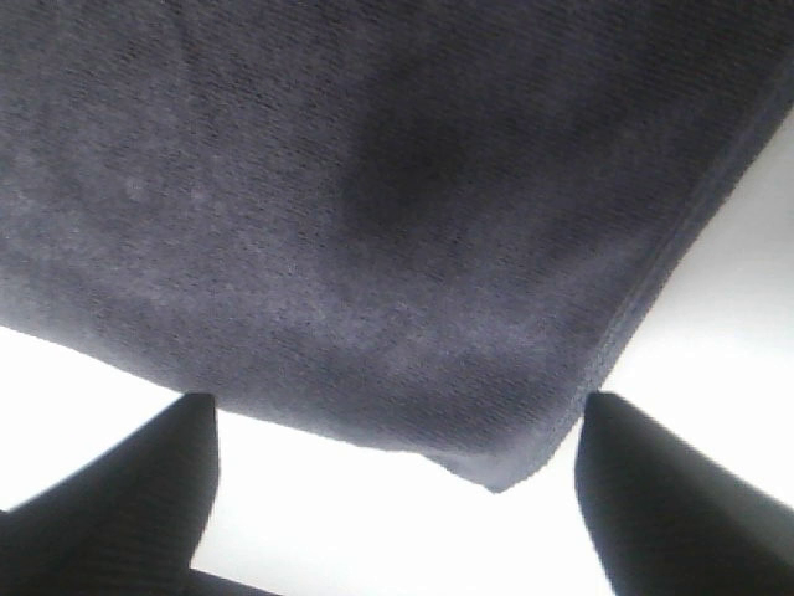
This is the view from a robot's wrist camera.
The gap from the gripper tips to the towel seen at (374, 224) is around 5.9 cm.
